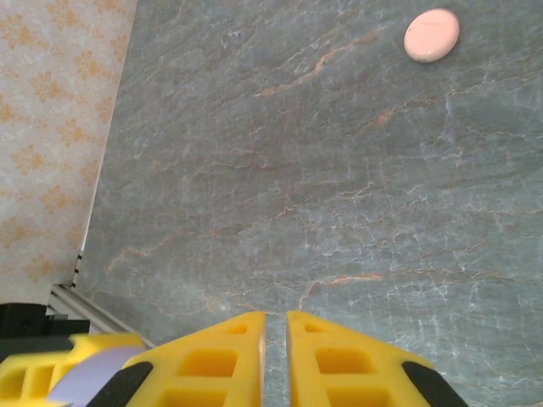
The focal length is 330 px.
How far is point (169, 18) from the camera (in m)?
0.597
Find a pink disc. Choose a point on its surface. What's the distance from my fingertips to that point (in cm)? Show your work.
Where the fingertips would meet: pixel (276, 325), depth ~ 9.3 cm
Pink disc: pixel (432, 35), depth ~ 31.8 cm
Forward = object depth - fingertip depth = 31.8 - 9.3 = 22.5 cm
Right of the fingertips ~ 15.2 cm
Down from the fingertips ~ -19.5 cm
Distance = sqrt(forward**2 + right**2 + down**2) = sqrt(22.5**2 + 15.2**2 + (-19.5)**2) = 33.4 cm
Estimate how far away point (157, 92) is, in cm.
58.6
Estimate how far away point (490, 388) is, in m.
0.273
